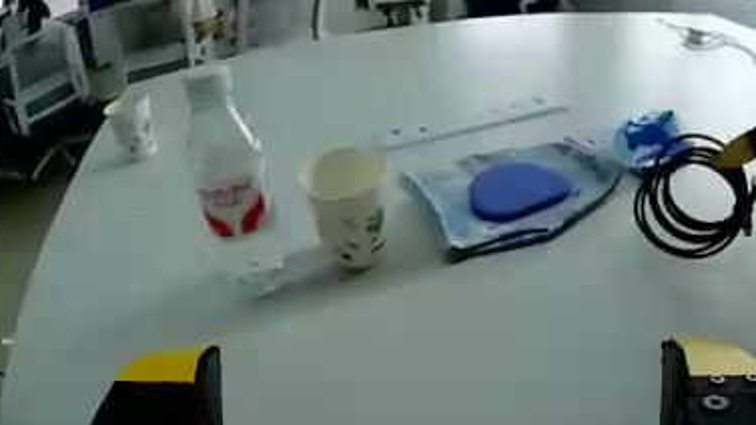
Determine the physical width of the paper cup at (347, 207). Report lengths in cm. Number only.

5.2

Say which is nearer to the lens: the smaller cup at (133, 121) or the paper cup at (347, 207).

paper cup

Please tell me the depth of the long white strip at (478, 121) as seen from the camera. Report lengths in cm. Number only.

56.7

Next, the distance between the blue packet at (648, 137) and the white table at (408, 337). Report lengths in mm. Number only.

385

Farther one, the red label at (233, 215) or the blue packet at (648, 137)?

blue packet

